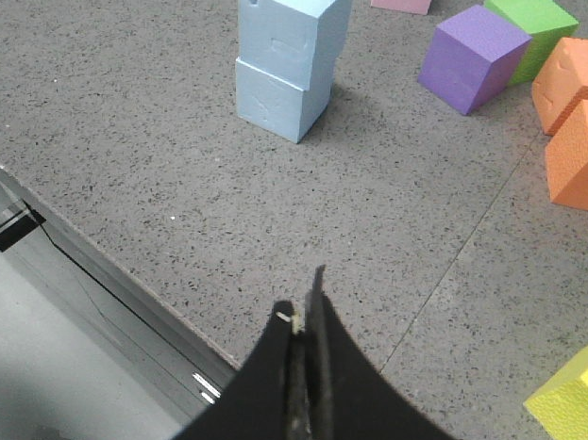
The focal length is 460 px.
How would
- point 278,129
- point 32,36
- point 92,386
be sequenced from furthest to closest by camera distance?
point 92,386 → point 32,36 → point 278,129

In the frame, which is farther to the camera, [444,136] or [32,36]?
[32,36]

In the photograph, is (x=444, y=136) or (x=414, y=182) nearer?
(x=414, y=182)

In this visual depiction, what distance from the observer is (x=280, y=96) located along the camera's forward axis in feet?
1.169

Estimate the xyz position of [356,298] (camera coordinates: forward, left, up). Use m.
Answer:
(0.315, -0.042, -0.053)

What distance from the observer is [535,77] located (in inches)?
18.01

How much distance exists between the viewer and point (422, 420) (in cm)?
6.7

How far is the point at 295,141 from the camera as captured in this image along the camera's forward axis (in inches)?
15.21

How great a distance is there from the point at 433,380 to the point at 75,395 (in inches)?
39.30

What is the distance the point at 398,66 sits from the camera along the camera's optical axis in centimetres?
45.6

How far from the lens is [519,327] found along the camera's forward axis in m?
0.313

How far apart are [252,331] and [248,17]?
8.34 inches

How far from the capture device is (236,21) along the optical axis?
47.7 centimetres

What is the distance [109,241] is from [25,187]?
82 millimetres

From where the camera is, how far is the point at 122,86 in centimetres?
41.1

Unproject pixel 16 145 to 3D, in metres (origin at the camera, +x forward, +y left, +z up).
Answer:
(0.365, 0.217, 0.058)

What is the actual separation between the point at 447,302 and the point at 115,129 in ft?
0.951

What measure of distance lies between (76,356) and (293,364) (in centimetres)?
116.9

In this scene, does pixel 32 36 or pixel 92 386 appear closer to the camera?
pixel 32 36

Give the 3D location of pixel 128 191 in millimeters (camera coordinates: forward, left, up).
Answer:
(349, 124, 21)

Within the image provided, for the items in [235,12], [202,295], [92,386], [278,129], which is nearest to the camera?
[202,295]

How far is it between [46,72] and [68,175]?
12.4cm

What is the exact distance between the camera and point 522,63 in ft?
1.418
